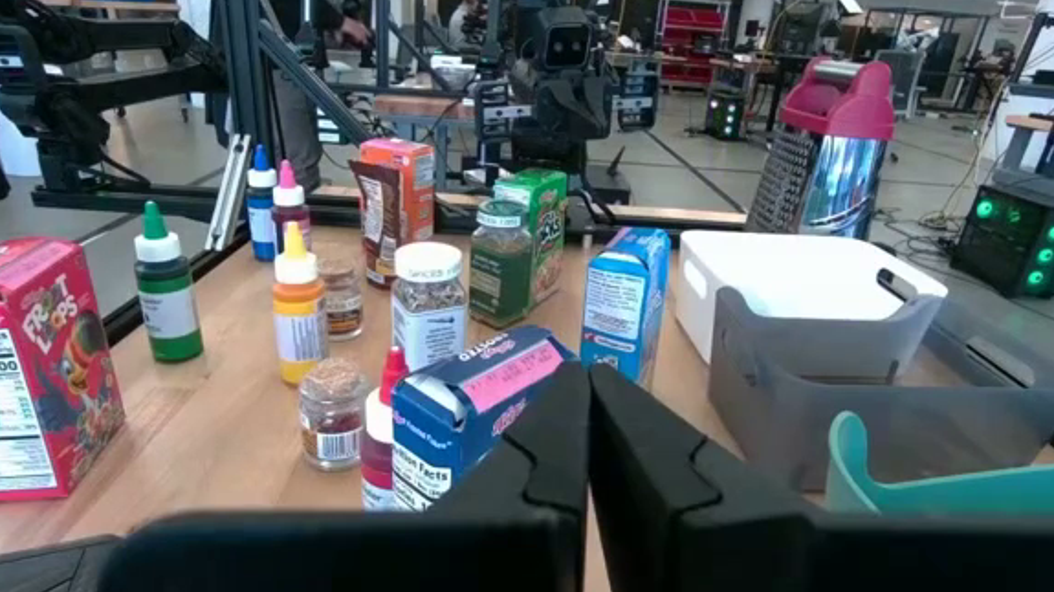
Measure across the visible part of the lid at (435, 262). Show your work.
Physical size ~ 4.3 cm
Endpoints: (395, 262), (461, 262)
Size in the image = 461 - 395 = 66 px
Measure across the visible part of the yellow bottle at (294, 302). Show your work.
Physical size ~ 3.2 cm
Endpoints: (273, 304), (323, 301)
Size in the image = sqrt((323 - 273)**2 + (304 - 301)**2) = 50 px
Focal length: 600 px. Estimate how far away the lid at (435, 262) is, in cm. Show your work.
Depth = focal length * physical size / size in the image = 600 * 4.3 / 66 = 39.1 cm
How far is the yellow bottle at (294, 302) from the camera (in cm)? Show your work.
Depth = focal length * physical size / size in the image = 600 * 3.2 / 50 = 38.4 cm
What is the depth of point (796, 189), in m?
0.633
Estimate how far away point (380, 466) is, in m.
0.271
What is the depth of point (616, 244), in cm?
38.0
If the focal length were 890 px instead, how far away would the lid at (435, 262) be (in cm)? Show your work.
Depth = focal length * physical size / size in the image = 890 * 4.3 / 66 = 58.0 cm
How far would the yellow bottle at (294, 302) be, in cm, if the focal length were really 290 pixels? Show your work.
Depth = focal length * physical size / size in the image = 290 * 3.2 / 50 = 18.6 cm
